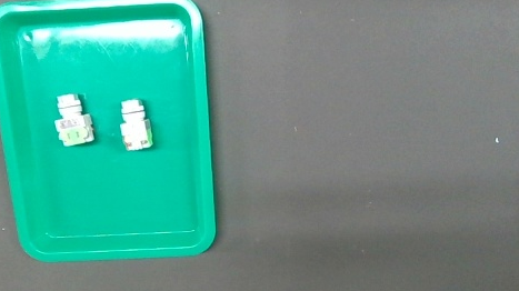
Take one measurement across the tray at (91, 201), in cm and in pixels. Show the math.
Actual span ≈ 26.6 cm
Opposite edges: (1, 135), (208, 122)
Span in pixels = √((208 - 1)² + (135 - 122)²) = 207 px
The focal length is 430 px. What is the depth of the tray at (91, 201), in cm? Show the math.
Depth = focal length · actual span / span in pixels = 430 · 26.6 / 207 = 55.3 cm
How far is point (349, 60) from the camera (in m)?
0.547
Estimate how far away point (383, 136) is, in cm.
56.7
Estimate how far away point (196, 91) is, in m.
0.528
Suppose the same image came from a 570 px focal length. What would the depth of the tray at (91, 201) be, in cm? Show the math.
Depth = focal length · actual span / span in pixels = 570 · 26.6 / 207 = 73.2 cm
